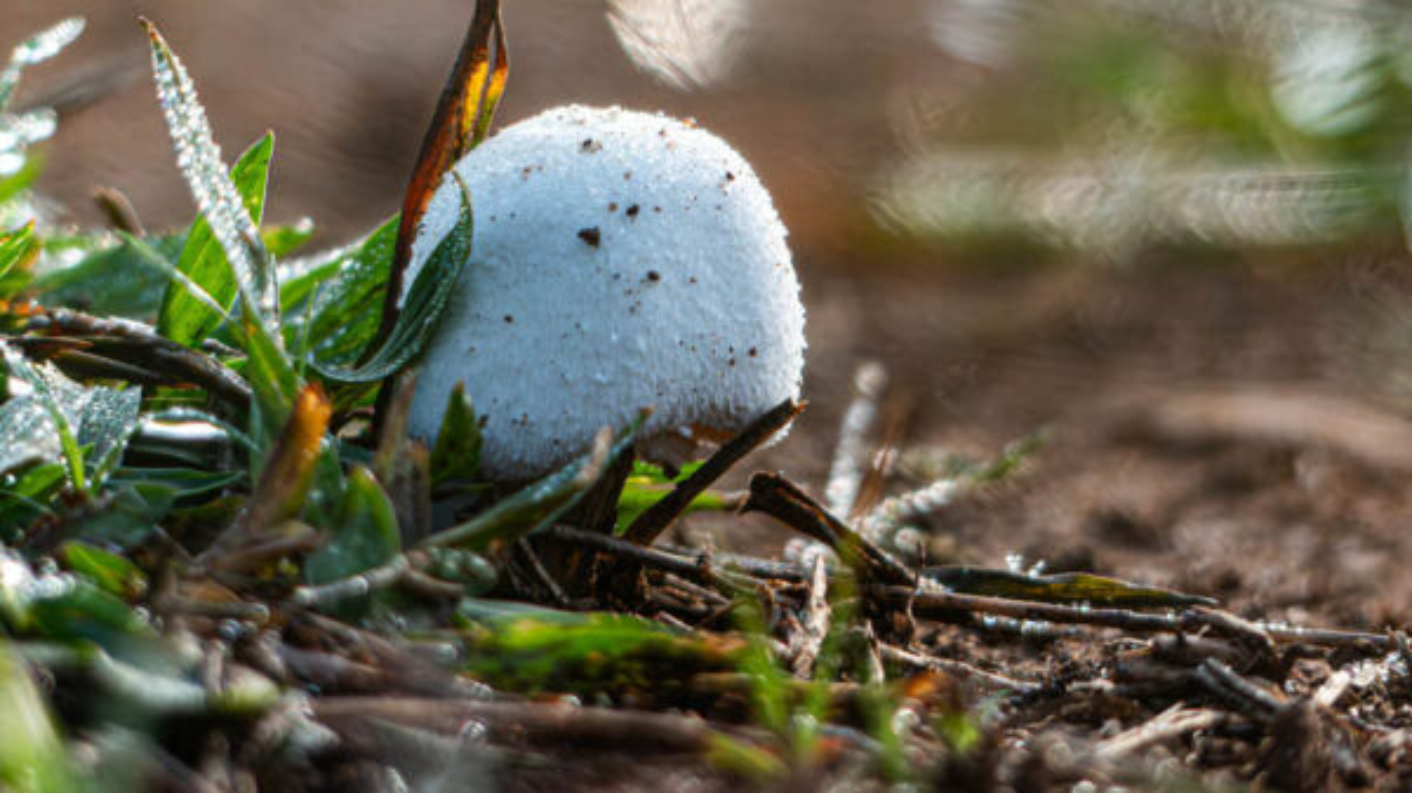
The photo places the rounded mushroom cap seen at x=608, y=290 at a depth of 0.189 metres.
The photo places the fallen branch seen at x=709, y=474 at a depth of 0.199 metres.
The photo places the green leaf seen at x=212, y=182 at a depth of 0.190 metres.
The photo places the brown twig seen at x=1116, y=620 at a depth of 0.198 metres.
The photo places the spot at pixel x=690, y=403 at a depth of 0.192 metres.
